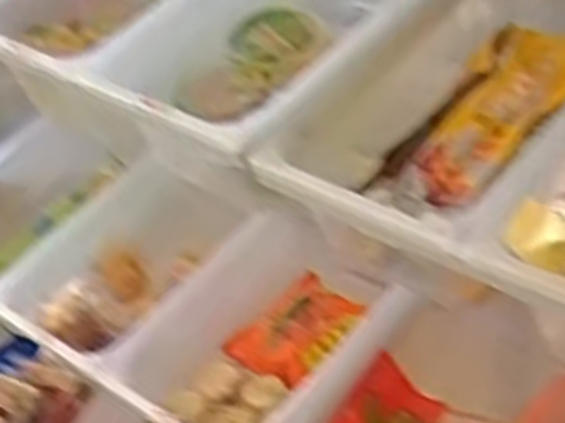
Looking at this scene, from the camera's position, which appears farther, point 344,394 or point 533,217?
point 344,394

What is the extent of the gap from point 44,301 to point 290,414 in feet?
1.12

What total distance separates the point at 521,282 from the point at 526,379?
0.43 meters

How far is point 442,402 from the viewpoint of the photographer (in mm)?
1069

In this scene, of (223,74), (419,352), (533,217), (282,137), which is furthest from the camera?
(419,352)

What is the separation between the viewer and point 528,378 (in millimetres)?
1036

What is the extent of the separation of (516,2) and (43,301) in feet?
1.93

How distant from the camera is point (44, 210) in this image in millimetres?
1393

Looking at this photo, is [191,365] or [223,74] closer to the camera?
[223,74]

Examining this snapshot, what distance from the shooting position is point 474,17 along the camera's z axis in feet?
3.05

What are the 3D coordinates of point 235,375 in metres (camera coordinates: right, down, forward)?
(-0.049, 0.173, 1.121)

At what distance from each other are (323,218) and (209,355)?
1.248ft

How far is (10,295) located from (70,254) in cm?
9.1

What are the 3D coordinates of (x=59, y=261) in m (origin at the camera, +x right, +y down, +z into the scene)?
(-0.250, 0.056, 1.207)

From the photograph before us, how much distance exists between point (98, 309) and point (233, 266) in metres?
0.16

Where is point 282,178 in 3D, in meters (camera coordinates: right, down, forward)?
(0.000, -0.024, 0.771)

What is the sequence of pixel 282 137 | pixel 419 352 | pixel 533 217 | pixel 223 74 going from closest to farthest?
pixel 533 217 → pixel 282 137 → pixel 223 74 → pixel 419 352

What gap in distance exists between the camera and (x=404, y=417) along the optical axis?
1.02 m

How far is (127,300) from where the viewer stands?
48.67 inches

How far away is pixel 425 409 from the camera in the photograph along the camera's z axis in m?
1.04

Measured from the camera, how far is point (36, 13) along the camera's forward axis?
1.18m

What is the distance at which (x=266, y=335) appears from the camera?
1.10 metres
